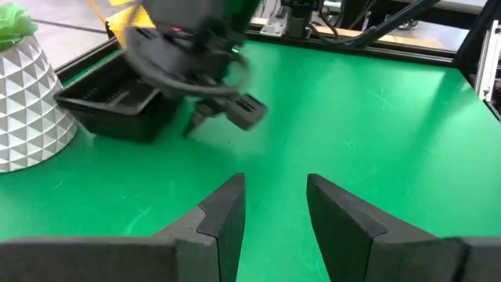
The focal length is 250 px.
Q1. How far is the black basket at pixel [122, 109] from the end of the gripper fingers, in cm?
A1. 24.4

